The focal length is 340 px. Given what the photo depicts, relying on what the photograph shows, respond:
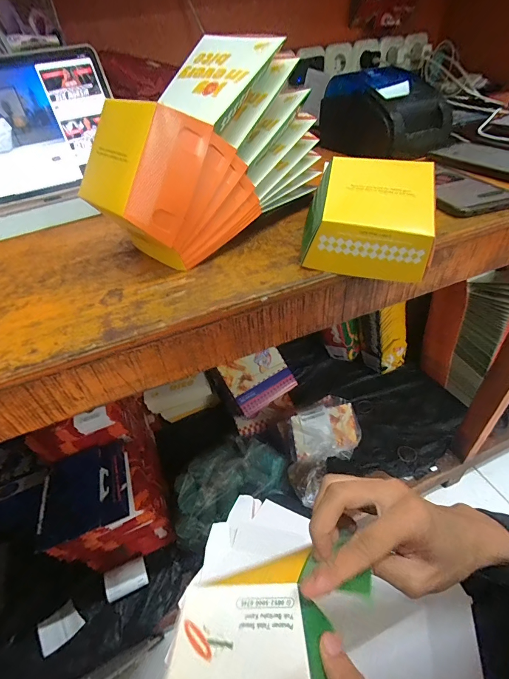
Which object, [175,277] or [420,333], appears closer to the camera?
[175,277]

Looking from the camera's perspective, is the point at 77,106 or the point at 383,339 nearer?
the point at 77,106

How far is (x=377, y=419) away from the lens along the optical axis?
1004 millimetres

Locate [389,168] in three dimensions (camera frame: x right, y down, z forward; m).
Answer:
(0.124, -0.156, 0.309)

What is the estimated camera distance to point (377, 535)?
21.5 cm

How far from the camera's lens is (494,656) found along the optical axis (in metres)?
0.322

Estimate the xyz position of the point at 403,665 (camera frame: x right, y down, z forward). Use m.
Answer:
(0.153, 0.335, 0.347)

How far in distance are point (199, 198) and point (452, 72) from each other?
935 millimetres

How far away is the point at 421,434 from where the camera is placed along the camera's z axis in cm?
96.4

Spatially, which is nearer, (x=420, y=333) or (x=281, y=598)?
(x=281, y=598)

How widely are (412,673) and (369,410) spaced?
2.342ft

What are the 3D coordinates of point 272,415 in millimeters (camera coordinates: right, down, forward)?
(50, 215, 953)

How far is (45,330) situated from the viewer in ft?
0.919

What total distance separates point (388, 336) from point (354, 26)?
870 mm

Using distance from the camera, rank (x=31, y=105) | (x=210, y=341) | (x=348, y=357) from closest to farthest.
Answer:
(x=210, y=341) < (x=31, y=105) < (x=348, y=357)

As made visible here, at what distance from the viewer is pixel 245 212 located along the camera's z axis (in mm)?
348

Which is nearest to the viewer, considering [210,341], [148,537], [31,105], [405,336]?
[210,341]

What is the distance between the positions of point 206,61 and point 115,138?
0.129 metres

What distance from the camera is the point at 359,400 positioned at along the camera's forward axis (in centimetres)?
104.1

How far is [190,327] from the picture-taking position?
0.920 feet

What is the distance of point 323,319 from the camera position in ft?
1.101

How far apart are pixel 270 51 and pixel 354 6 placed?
87.8 cm

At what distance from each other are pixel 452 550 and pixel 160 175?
0.349m
